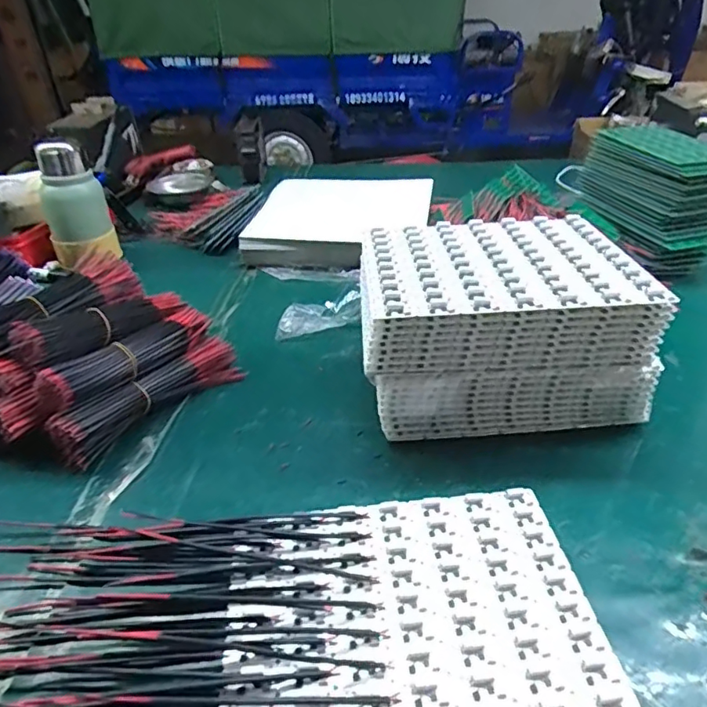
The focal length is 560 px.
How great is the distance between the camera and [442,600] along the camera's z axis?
1.260ft

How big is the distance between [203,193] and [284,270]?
0.357 m

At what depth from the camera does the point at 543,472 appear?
48.1cm

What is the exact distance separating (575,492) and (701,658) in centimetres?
14.2

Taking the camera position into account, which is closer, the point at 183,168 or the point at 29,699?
the point at 29,699

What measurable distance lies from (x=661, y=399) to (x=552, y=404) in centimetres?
13.8

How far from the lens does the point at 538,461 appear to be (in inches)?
19.31

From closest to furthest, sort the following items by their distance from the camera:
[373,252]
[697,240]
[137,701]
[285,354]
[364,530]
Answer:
[137,701], [364,530], [373,252], [285,354], [697,240]

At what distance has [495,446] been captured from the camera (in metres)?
0.505

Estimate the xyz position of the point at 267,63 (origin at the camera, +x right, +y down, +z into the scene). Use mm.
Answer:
(-402, -1358, 2604)

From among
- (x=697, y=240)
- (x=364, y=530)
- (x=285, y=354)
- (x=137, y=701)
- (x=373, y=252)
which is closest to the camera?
(x=137, y=701)

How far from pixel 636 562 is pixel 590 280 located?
223 millimetres

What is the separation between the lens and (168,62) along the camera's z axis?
2.364 meters

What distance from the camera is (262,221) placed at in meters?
0.867

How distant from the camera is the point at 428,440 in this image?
0.512 m

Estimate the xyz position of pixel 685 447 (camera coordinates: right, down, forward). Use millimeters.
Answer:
(302, 85, 506)

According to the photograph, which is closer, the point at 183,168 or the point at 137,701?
the point at 137,701

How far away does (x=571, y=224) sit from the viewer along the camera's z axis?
0.586m

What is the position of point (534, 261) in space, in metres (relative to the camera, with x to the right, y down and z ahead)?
(0.166, -0.084, 0.508)

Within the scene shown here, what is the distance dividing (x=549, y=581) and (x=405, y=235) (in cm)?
34.3

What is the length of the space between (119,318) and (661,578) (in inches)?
20.76

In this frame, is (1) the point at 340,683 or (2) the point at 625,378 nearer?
(1) the point at 340,683

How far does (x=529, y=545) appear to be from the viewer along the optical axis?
1.362 feet
